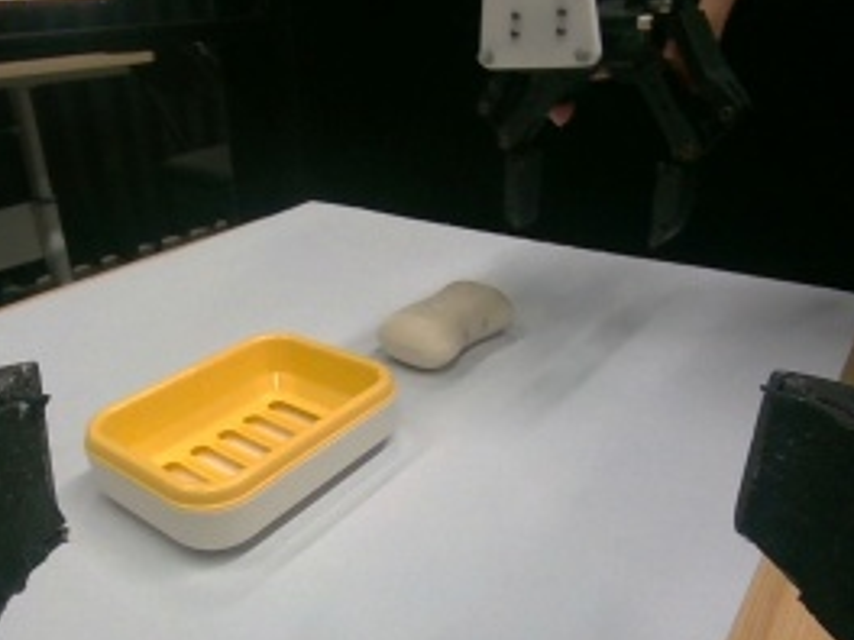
- Camera-wise, the yellow soap dish or the soap bar at <438, 328>, which is closer?
1: the yellow soap dish
2: the soap bar
- 1
- I'm curious how wide the yellow soap dish is.
1: 3.6 inches
2: 7.9 inches
3: 5.3 inches
4: 11.8 inches
- 3
- Roughly how far is the yellow soap dish at <211, 450> from the soap bar at <438, 328> in the actual scene?
1: 1.5 inches
2: 2.9 inches
3: 5.9 inches
- 3
